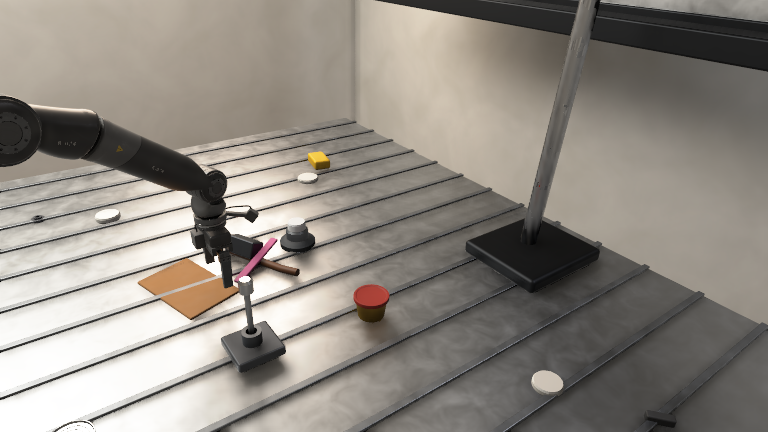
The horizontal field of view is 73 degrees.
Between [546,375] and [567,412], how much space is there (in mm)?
80

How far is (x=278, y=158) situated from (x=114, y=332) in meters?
1.013

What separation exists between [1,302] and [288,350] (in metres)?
0.694

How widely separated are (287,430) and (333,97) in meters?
2.794

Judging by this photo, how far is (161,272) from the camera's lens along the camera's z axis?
1294 millimetres

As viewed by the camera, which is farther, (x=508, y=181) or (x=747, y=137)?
(x=508, y=181)

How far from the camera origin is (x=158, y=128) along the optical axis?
286.1cm

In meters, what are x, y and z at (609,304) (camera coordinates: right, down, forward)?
(0.538, 0.211, 1.236)

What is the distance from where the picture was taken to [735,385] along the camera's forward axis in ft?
3.340

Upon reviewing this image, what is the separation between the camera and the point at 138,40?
2631 mm

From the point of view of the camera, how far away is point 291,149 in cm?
207.6

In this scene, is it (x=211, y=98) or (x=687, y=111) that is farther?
(x=211, y=98)

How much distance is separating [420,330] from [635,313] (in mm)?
515

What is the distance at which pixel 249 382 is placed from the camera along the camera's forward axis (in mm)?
995

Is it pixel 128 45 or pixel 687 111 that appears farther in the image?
pixel 128 45

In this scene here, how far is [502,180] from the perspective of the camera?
261.3 centimetres

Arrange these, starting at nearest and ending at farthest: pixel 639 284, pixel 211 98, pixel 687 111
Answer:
pixel 639 284, pixel 687 111, pixel 211 98

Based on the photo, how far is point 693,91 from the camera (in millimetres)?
1771

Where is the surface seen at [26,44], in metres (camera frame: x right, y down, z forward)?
(-1.637, -0.785, 2.371)

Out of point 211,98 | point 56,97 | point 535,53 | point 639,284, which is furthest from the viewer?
point 211,98

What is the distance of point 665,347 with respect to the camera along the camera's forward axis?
3.639 feet

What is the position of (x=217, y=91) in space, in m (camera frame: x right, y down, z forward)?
(-0.955, -0.714, 2.970)

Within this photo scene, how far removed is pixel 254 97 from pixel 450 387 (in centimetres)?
253.0
